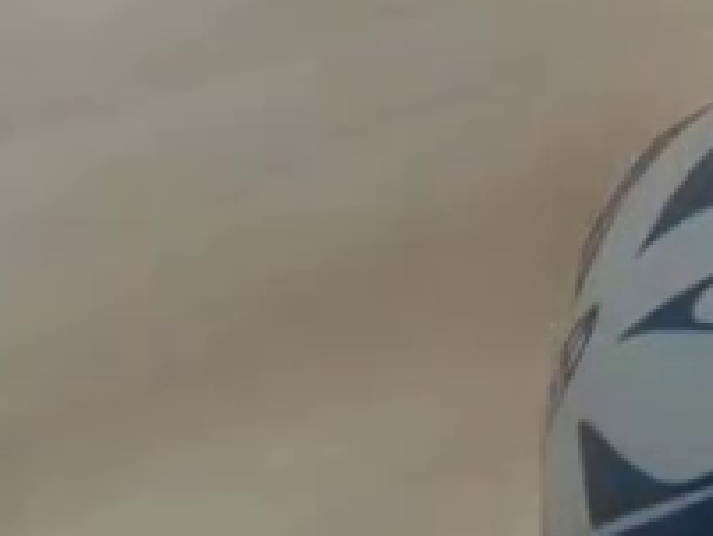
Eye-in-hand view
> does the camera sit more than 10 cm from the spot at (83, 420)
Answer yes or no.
yes
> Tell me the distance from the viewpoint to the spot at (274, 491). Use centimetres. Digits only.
18.5
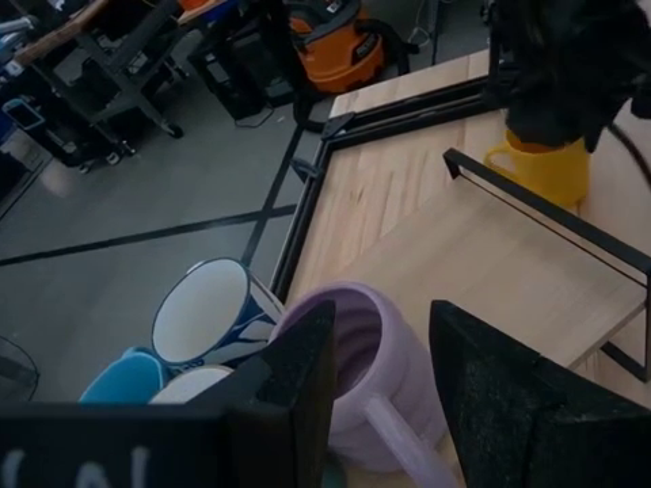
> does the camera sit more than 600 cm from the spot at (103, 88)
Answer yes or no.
no
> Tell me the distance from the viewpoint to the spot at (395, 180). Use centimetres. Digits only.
69.6
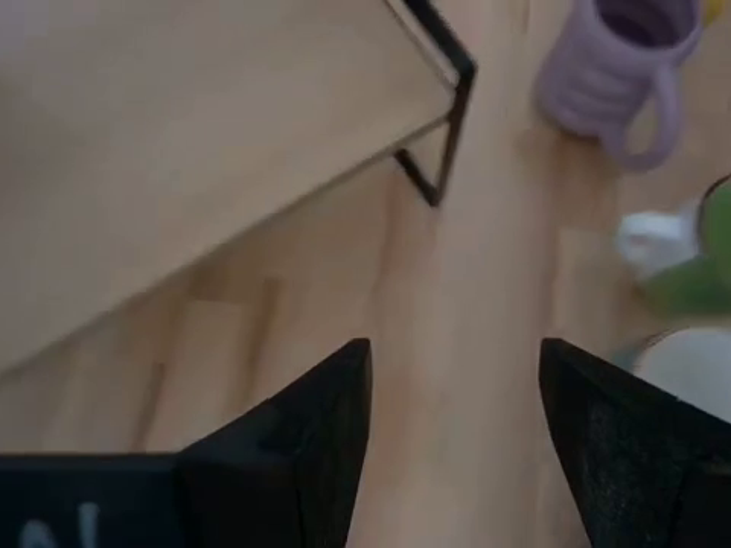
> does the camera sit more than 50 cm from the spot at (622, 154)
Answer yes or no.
no
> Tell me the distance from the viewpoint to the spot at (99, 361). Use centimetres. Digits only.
37.5
